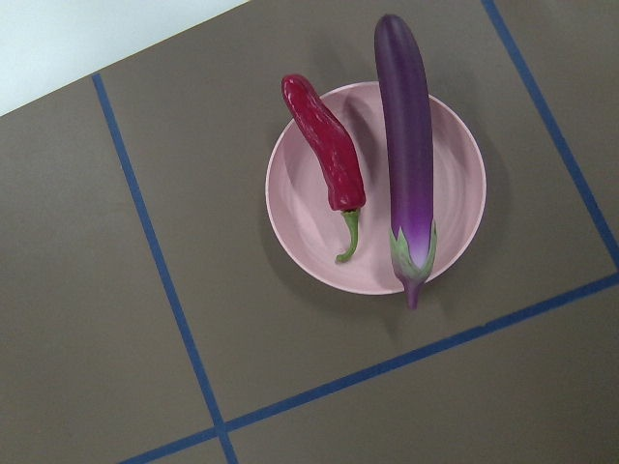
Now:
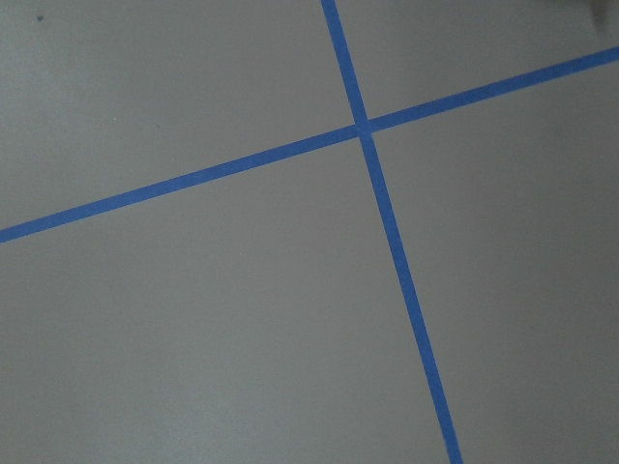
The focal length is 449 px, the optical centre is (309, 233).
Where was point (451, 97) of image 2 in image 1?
[284, 400]
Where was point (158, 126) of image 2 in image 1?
[69, 436]
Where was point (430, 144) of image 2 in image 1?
[273, 439]
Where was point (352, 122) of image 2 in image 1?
[212, 425]
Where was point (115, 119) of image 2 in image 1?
[39, 432]
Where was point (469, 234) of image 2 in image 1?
out of view
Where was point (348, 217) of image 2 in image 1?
out of view
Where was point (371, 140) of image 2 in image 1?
[228, 438]
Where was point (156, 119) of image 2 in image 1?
[68, 431]
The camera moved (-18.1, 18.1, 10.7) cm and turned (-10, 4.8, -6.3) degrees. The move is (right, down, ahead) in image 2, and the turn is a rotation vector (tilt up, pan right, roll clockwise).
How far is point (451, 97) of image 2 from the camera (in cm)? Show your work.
Match in image 1: (284, 400)
Lens distortion: small
Corrected for the turn = (284, 400) rotated by (10, -4.8, 6.3) degrees = (235, 311)
Disparity in x = 235 - 451 = -216 px
Pixels from centre = 235 - 309 = -74 px
Depth = (focal length * move right - pixels from centre * move ahead) / disparity = (449 * (-18.1) - (-74) * 10.7) / (-216) = (-8126.9 - (-791.8)) / (-216) = -7335.1 / (-216) = 34.0 cm
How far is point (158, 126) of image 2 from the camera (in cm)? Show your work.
Match in image 1: (69, 436)
Lens distortion: small
Corrected for the turn = (69, 436) rotated by (10, -4.8, 6.3) degrees = (17, 327)
Disparity in y = 327 - 126 = 201 px
Pixels from centre = 327 - 233 = 94 px
Depth = (focal length * move down - pixels from centre * move ahead) / disparity = (449 * 18.1 - 94 * 10.7) / 201 = (8126.9 - 1005.8) / 201 = 7121.1 / 201 = 35.4 cm
